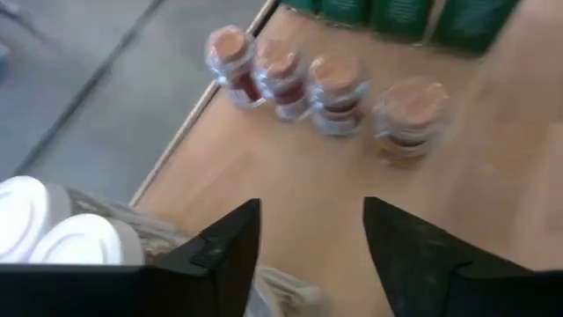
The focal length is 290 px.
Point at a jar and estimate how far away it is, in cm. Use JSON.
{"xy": [280, 65], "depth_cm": 18.6}
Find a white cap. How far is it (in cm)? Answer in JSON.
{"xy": [92, 240], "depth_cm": 11.1}
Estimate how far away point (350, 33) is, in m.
0.259
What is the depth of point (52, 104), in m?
1.632
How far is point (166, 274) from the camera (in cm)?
4.0
